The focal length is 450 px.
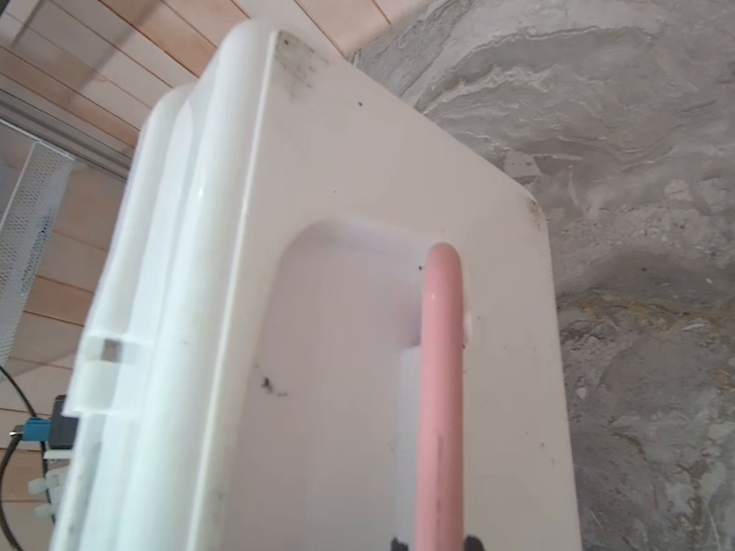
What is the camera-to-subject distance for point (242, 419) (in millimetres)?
92

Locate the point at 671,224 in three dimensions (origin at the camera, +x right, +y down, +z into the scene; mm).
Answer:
(173, -27, 237)

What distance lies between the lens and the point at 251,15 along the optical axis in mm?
574

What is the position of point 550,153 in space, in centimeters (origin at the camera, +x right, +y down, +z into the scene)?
(13.0, -8.0, 31.0)

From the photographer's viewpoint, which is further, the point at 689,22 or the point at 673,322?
the point at 689,22

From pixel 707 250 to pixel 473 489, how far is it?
0.198 meters

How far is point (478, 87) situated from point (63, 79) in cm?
64.1

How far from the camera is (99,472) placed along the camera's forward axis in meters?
0.100

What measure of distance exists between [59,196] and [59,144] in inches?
4.54

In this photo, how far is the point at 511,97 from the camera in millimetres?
353

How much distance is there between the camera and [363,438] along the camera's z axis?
108mm

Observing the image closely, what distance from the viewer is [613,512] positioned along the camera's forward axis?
0.210 meters

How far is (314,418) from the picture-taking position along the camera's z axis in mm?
103

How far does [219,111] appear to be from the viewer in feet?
0.347

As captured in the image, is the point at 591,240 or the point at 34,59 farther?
the point at 34,59

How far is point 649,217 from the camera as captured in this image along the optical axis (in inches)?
9.75

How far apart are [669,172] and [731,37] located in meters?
0.083

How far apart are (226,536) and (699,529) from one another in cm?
21.6

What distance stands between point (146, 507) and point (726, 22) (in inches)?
13.98

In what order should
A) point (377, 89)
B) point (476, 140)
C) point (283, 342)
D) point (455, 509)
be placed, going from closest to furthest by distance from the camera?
point (455, 509)
point (283, 342)
point (377, 89)
point (476, 140)

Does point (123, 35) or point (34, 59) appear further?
point (34, 59)

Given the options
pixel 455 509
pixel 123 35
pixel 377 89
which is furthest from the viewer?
pixel 123 35

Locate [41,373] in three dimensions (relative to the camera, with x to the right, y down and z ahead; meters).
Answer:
(-0.499, 0.148, 0.758)
